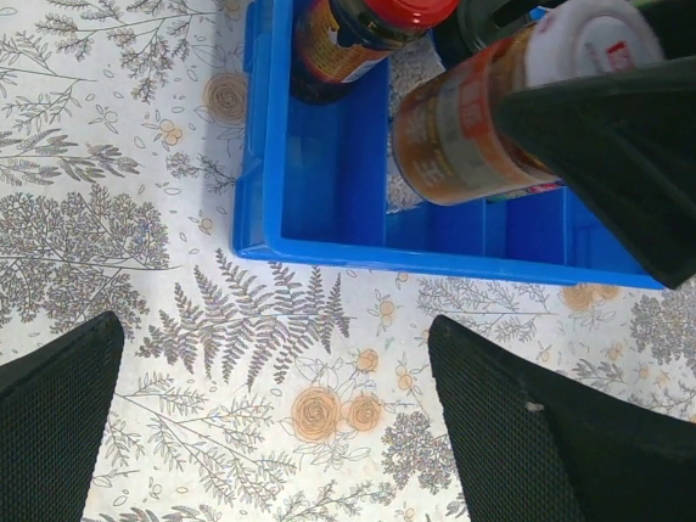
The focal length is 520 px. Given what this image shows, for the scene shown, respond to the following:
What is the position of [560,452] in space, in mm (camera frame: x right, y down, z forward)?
(32, 29, 85)

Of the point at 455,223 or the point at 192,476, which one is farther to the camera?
the point at 455,223

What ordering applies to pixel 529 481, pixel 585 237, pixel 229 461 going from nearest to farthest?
pixel 529 481 < pixel 229 461 < pixel 585 237

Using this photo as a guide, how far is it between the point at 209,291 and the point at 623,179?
260 millimetres

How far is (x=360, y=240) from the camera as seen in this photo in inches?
14.47

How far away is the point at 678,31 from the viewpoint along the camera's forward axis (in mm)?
202

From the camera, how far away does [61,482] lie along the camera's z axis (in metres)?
0.10

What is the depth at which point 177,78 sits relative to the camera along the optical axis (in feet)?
1.15

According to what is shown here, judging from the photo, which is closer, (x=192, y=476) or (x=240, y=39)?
(x=192, y=476)

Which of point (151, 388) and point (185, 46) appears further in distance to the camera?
point (185, 46)

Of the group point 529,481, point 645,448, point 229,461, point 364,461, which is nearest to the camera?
point 645,448

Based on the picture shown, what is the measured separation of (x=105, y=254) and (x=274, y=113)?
14.2 cm

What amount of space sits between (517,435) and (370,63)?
0.918ft

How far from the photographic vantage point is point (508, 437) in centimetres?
10.2

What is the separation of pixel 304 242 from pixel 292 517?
0.685ft

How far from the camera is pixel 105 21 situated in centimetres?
33.0

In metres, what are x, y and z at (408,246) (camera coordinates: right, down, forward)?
(0.046, -0.012, 0.427)

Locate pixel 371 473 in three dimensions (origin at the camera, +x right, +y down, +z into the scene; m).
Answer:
(0.017, 0.163, 0.405)

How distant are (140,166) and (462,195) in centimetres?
21.4

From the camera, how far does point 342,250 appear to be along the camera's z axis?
30.6 cm

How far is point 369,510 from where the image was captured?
402mm

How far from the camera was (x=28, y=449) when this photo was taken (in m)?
0.09

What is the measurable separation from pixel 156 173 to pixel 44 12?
123 millimetres
